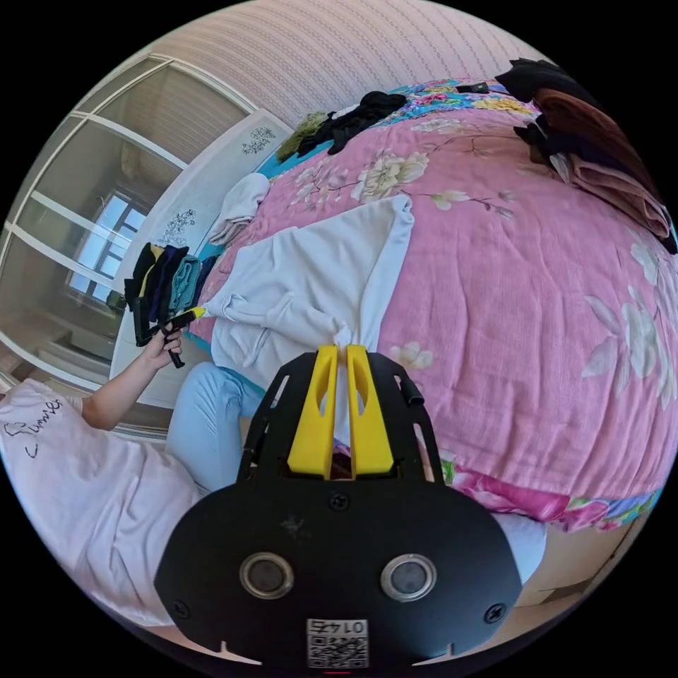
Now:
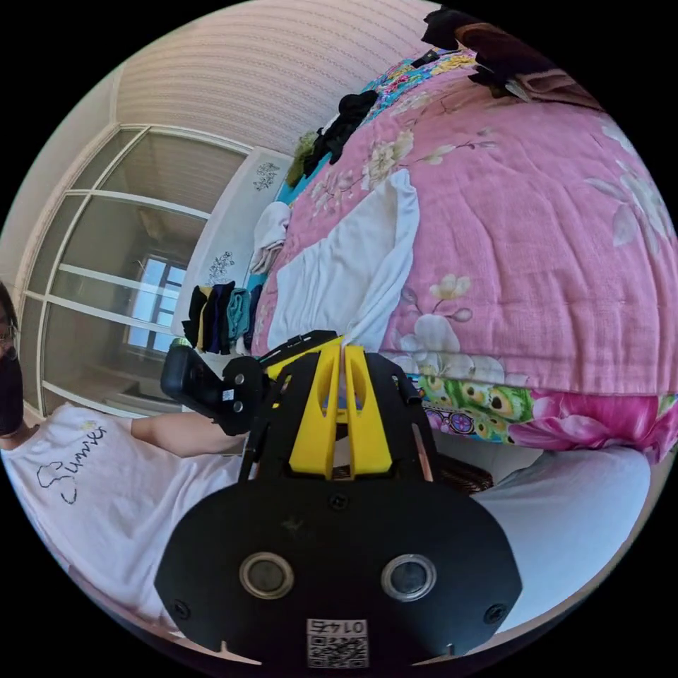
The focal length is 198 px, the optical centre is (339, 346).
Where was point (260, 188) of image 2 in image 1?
[247, 152]
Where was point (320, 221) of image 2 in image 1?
[296, 212]
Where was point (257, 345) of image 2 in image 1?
[197, 324]
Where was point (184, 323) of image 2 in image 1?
[126, 282]
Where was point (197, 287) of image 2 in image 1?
[148, 245]
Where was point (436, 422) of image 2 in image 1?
hidden
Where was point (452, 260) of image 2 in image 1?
[422, 328]
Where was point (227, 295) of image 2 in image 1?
[177, 261]
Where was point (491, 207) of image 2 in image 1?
[480, 287]
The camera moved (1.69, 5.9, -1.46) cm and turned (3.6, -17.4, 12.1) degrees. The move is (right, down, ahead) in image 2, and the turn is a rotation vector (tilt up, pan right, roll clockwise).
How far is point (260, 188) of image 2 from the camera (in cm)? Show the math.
Same point in image 1: (247, 152)
Lens distortion: too large to triangulate
Depth ~ 136.4 cm
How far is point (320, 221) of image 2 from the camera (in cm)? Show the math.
Same point in image 1: (296, 212)
Lens distortion: too large to triangulate
Depth ~ 52.5 cm
